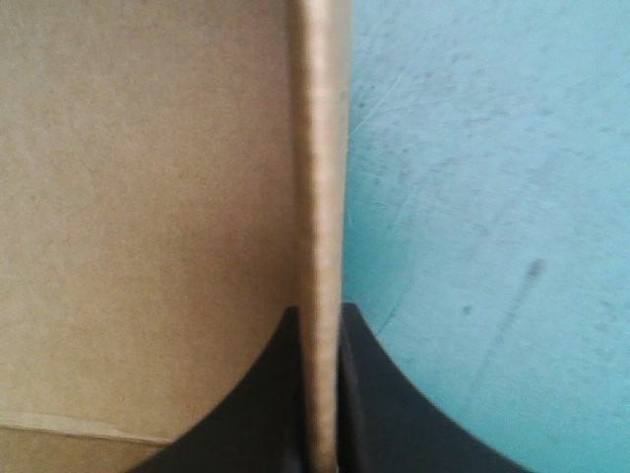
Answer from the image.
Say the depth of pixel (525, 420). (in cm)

25.1 cm

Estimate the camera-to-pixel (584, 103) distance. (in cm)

23.3 cm

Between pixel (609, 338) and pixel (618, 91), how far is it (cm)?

12.1 cm

